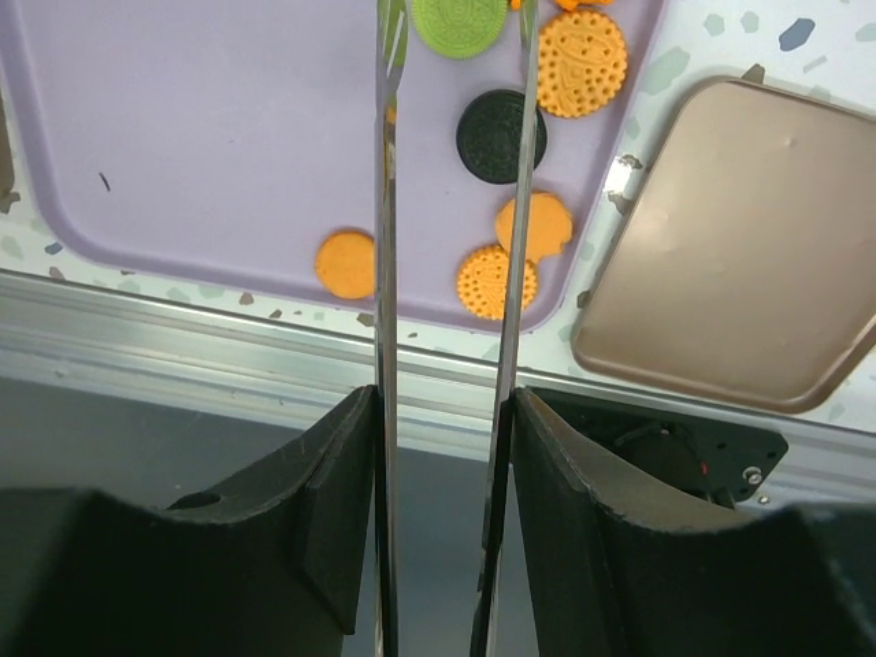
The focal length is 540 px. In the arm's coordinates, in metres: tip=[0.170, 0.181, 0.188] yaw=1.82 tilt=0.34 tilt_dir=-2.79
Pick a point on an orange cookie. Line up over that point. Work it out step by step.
Orange cookie: at (582, 48)
Where the gripper would land: (459, 206)
Offset right in the picture ≈ 0.057 m
Offset up in the picture ≈ 0.079 m
Picture right, in the arm's axes = (cos(yaw), sin(yaw)) = (cos(1.82), sin(1.82)) = (-0.247, 0.969)
Picture up, in the arm's axes = (-sin(yaw), cos(yaw)) = (-0.969, -0.247)
Move = offset right · picture right + offset up · picture up = 0.057 · (-0.247, 0.969) + 0.079 · (-0.969, -0.247) = (-0.091, 0.036) m
Goal = tip + move = (0.170, 0.181) + (-0.091, 0.036) = (0.079, 0.217) m
Distance to move = √((-0.091)² + 0.036²) = 0.098 m
Lined up before moving (within 0.02 m)? 0.098 ≥ 0.02, so no
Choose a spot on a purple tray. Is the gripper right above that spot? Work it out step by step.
Purple tray: at (199, 130)
Where the gripper would land: (459, 206)
Offset right in the picture ≈ -0.138 m
Offset up in the picture ≈ 0.041 m
Picture right, in the arm's axes = (cos(yaw), sin(yaw)) = (cos(1.82), sin(1.82)) = (-0.247, 0.969)
Picture up, in the arm's axes = (-sin(yaw), cos(yaw)) = (-0.969, -0.247)
Move = offset right · picture right + offset up · picture up = -0.138 · (-0.247, 0.969) + 0.041 · (-0.969, -0.247) = (-0.006, -0.144) m
Goal = tip + move = (0.170, 0.181) + (-0.006, -0.144) = (0.164, 0.037) m
Distance to move = √((-0.006)² + (-0.144)²) = 0.144 m
Lined up (within 0.02 m)? 0.144 ≥ 0.02, so no
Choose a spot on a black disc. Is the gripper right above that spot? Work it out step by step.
Black disc: at (487, 130)
Where the gripper would land: (459, 206)
Offset right in the picture ≈ 0.014 m
Offset up in the picture ≈ 0.043 m
Picture right, in the arm's axes = (cos(yaw), sin(yaw)) = (cos(1.82), sin(1.82)) = (-0.247, 0.969)
Picture up, in the arm's axes = (-sin(yaw), cos(yaw)) = (-0.969, -0.247)
Move = offset right · picture right + offset up · picture up = 0.014 · (-0.247, 0.969) + 0.043 · (-0.969, -0.247) = (-0.045, 0.003) m
Goal = tip + move = (0.170, 0.181) + (-0.045, 0.003) = (0.125, 0.184) m
Distance to move = √((-0.045)² + 0.003²) = 0.045 m
Lined up (within 0.02 m)? 0.045 ≥ 0.02, so no
